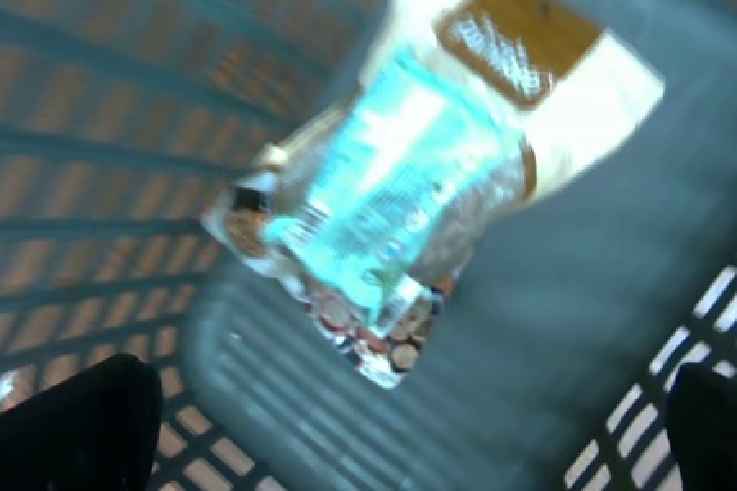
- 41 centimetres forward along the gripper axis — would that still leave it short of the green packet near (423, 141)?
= No
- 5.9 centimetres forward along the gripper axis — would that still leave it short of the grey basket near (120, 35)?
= Yes
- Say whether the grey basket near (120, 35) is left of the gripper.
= Yes
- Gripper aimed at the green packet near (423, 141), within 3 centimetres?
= Yes
